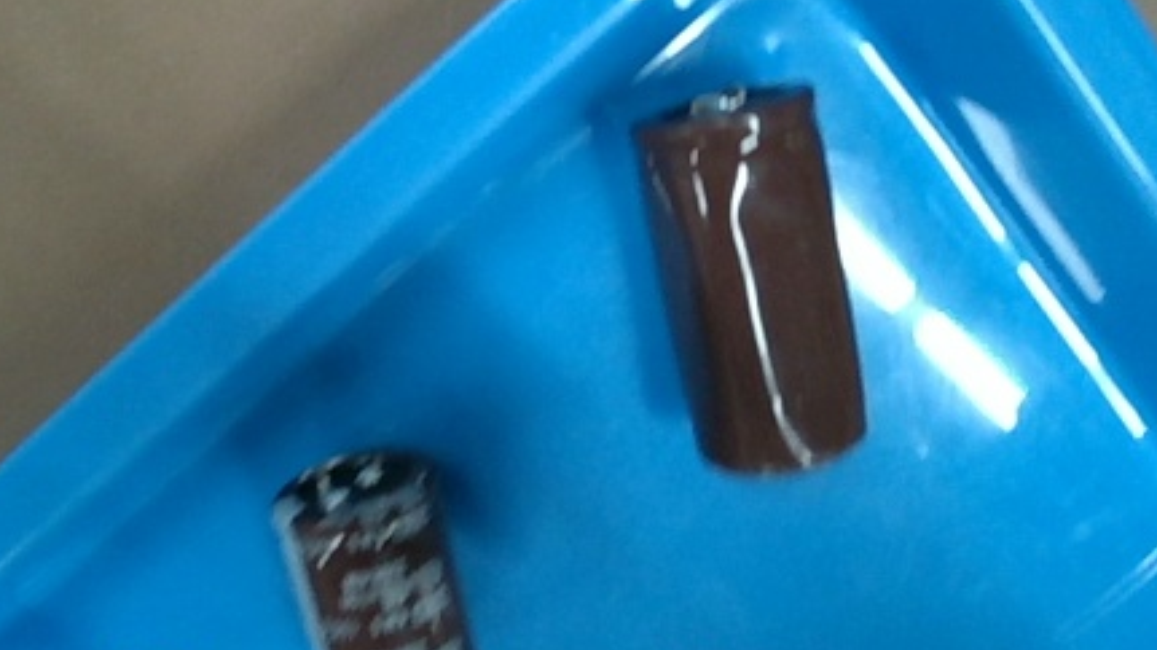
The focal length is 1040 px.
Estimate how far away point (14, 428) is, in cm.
19.9
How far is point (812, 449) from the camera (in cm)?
17.3
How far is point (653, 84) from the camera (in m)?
0.179
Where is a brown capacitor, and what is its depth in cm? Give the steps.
Position in the image: (736, 178)
Edges: (719, 92), (787, 467)
Apparent span = √((787 - 719)² + (467 - 92)²) = 381 px
Physical span ≈ 6.2 cm
Depth = focal length × physical span / apparent span = 1040 × 6.2 / 381 = 16.9 cm
